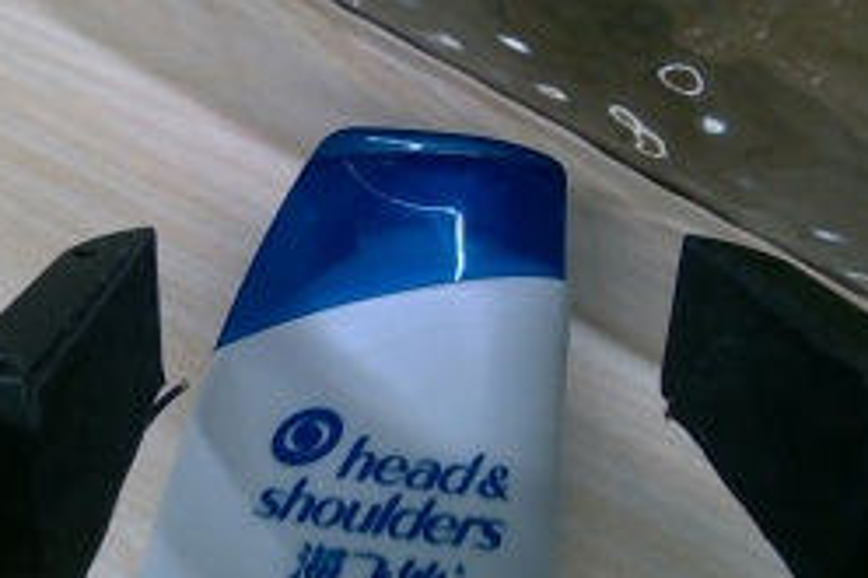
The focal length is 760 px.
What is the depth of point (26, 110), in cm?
15.2
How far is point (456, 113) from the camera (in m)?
0.15
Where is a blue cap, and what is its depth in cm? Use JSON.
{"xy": [418, 211], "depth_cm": 11.2}
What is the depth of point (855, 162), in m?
0.11
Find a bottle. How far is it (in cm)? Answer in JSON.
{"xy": [358, 523], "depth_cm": 9.8}
